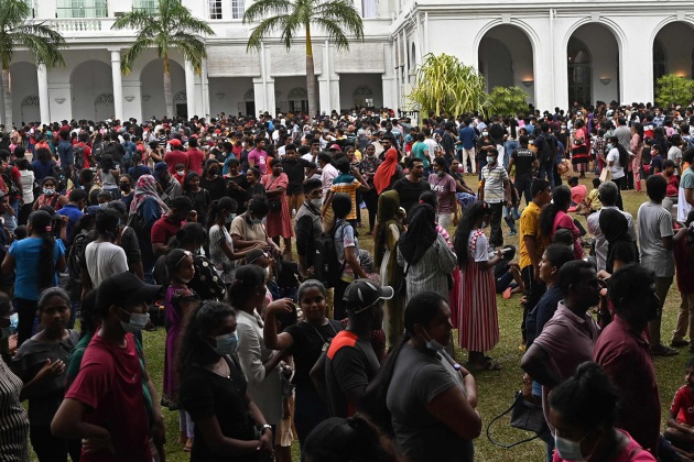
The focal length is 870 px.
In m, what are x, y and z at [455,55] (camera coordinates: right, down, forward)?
(3.60, -5.85, 28.50)

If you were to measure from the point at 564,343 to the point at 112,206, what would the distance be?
18.3ft

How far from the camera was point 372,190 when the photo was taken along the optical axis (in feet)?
39.7

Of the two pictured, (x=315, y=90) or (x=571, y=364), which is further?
(x=315, y=90)

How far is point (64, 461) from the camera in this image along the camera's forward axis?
5011 millimetres

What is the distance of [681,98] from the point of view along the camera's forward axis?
29212mm

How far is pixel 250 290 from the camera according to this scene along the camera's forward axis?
4.90 meters

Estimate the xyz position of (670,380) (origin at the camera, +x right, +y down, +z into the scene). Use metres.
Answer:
(2.57, 1.19, 6.79)

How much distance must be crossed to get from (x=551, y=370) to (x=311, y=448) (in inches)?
73.5

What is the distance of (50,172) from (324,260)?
7545 mm

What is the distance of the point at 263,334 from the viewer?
17.0ft

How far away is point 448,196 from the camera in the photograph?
413 inches

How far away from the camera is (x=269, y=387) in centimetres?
538

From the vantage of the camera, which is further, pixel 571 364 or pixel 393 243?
pixel 393 243

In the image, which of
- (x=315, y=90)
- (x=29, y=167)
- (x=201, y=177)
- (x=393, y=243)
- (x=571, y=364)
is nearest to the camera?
(x=571, y=364)

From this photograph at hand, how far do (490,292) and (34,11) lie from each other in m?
36.0

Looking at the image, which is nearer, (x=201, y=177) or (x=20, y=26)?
(x=201, y=177)

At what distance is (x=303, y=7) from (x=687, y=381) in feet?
87.6

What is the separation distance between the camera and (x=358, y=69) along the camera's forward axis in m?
38.2

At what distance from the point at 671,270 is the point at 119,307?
5.09m

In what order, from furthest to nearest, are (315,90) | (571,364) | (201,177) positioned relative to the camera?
(315,90)
(201,177)
(571,364)

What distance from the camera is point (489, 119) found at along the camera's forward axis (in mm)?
25070

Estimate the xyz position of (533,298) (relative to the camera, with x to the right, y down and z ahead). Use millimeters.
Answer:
(1409, 513, 6505)
